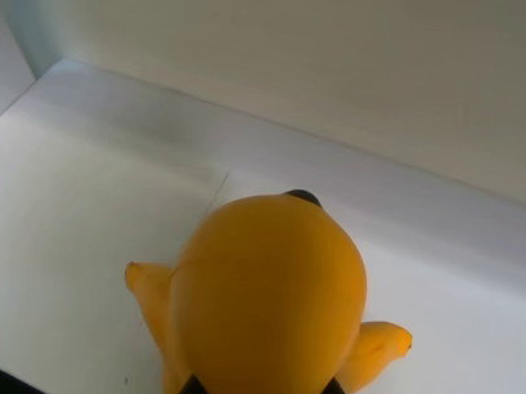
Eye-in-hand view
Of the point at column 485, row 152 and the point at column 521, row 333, the point at column 521, row 333 is lower.
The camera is 0.192 meters above the shelf.
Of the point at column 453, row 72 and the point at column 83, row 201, the point at column 83, row 201 is lower.
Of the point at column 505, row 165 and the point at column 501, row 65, the point at column 505, row 165 is lower.
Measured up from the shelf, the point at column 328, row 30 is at 0.071 meters.
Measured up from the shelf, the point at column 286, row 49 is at 0.055 meters.
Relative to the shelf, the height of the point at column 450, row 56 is 0.073 meters.
